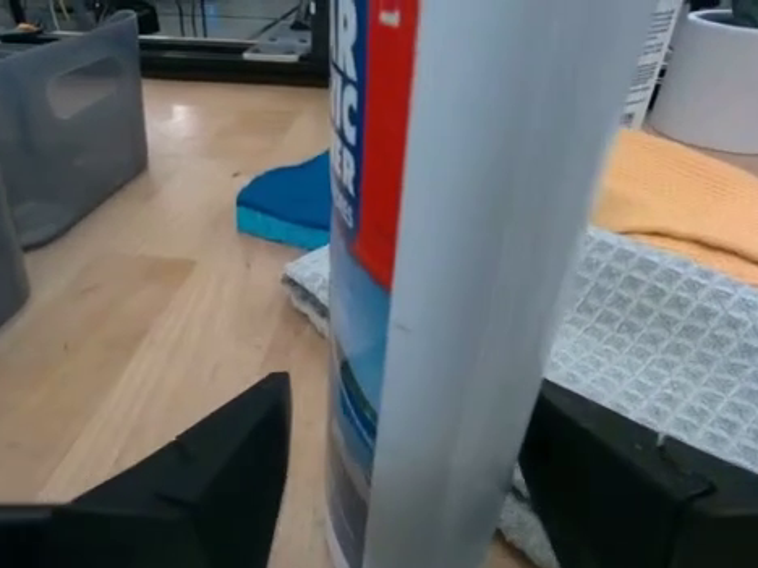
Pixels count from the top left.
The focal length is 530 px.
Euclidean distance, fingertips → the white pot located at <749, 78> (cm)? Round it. 36
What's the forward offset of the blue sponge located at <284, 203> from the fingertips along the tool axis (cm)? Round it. 15
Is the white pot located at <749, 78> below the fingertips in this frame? no
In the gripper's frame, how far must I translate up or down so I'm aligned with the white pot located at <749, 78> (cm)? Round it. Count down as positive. -7
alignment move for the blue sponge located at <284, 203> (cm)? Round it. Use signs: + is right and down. (-4, -1)
